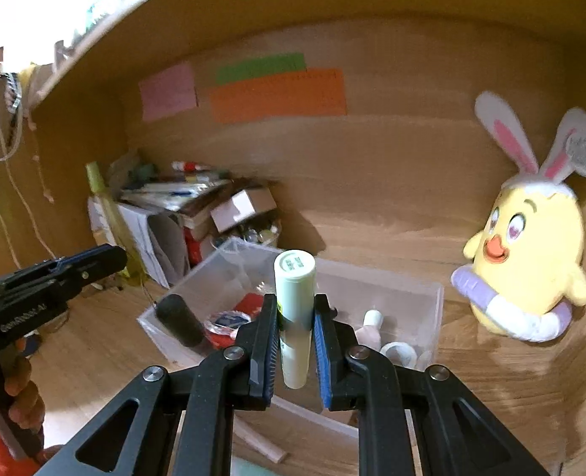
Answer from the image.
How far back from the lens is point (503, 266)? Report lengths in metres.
Roughly 0.191 m
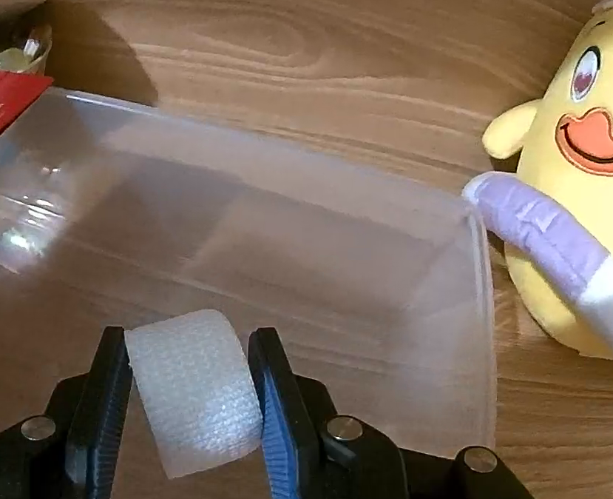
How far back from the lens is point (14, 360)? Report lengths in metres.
Roughly 0.149 m
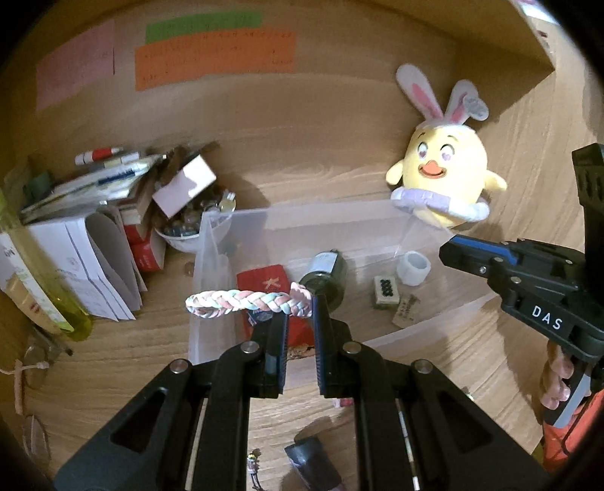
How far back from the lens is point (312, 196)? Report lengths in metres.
Roughly 0.380 m
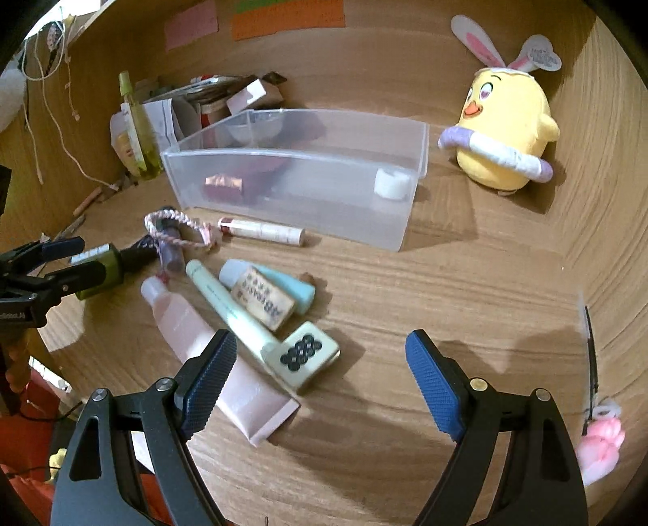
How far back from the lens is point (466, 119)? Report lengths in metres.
Roughly 0.232 m
